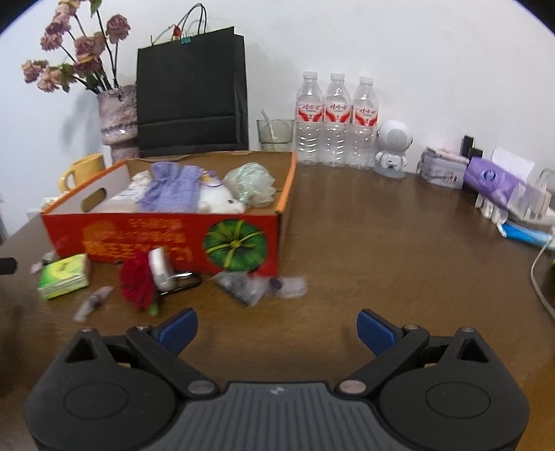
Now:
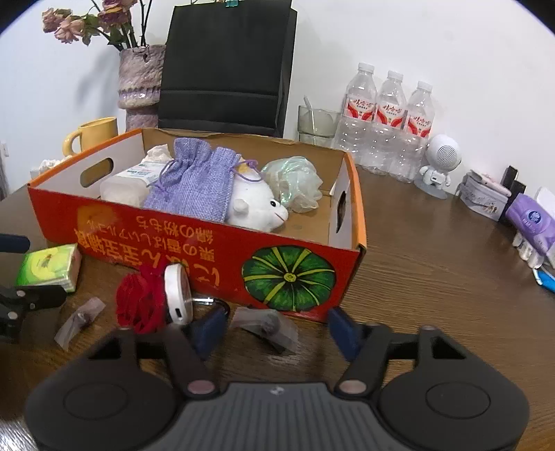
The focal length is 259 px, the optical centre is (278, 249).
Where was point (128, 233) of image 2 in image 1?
[124, 234]
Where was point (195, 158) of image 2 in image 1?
[169, 176]
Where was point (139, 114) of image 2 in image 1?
[122, 148]
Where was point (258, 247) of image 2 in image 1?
[211, 224]
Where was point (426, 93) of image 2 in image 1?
[368, 85]
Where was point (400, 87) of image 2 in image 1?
[343, 86]
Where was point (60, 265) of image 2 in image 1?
[75, 267]
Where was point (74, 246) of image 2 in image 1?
[84, 255]
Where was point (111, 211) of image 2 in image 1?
[110, 220]
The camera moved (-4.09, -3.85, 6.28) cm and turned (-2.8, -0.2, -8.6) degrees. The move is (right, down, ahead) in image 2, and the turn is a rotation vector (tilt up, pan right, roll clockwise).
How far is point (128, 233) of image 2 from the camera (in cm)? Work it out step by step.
Match in image 1: (124, 234)
Lens distortion: too large to triangulate
Estimated depth: about 16.6 cm
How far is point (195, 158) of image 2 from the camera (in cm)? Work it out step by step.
Match in image 1: (169, 176)
Lens distortion: too large to triangulate
Estimated depth: about 23.3 cm
